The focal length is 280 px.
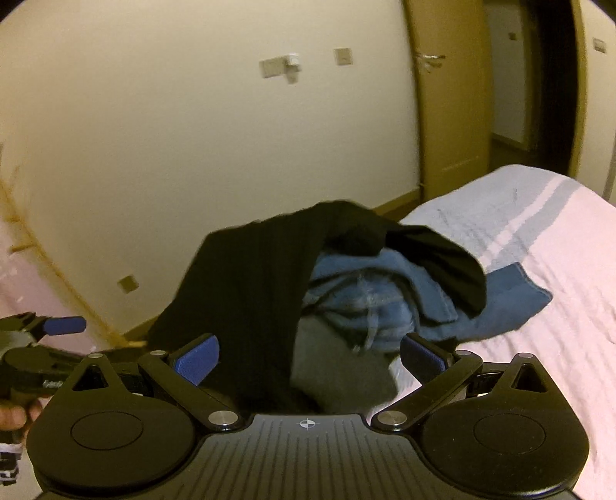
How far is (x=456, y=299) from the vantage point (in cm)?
45.1

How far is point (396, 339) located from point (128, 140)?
3.683 feet

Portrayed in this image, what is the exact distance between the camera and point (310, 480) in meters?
0.039

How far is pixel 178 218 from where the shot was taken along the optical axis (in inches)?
45.79

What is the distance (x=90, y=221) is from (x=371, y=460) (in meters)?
1.316

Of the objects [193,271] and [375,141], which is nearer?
[193,271]

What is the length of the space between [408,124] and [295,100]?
0.700 meters

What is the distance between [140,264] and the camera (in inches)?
46.65

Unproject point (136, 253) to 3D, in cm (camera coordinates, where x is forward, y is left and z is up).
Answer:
(115.4, 74.0, 5.8)

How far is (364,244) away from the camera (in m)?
0.350

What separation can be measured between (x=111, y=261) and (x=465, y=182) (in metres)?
2.213

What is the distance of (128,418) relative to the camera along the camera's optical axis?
48mm

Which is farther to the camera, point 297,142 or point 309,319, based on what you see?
point 297,142

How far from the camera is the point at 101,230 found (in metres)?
1.014

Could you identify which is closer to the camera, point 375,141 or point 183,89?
point 183,89

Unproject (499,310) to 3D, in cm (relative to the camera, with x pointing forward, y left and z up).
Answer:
(42.7, -37.1, -8.2)

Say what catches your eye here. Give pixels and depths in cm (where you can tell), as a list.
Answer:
- black garment [253, 292]: 28.2 cm
- bamboo rack [50, 265]
- wooden door [450, 107]: 135.0 cm

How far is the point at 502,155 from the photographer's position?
205.6 cm
